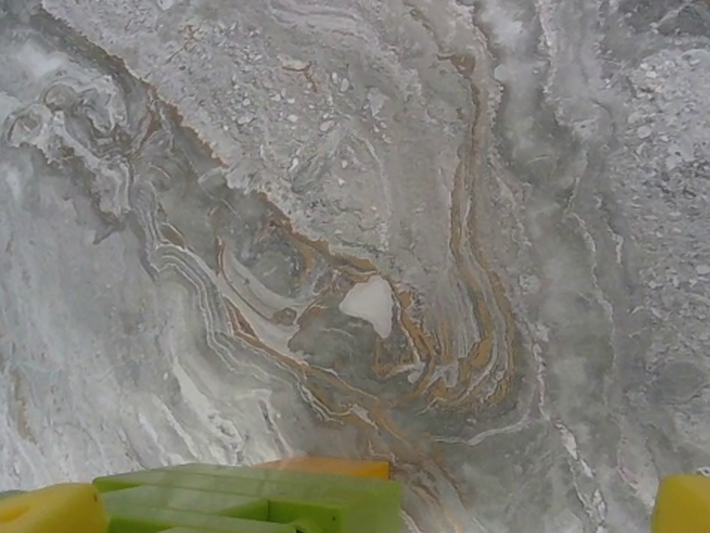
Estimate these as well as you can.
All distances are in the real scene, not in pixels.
Between pixel x=30, y=417 and pixel x=319, y=179, what's the distance?
Answer:
164 mm
Tell me: pixel x=326, y=329 or pixel x=30, y=417, which is nearer the camera?
Answer:
pixel x=326, y=329
How far into the scene is pixel x=119, y=265, counting from the camera?
Answer:
251 mm
Tell me the distance from the camera to pixel x=500, y=247.
Answer:
187 mm
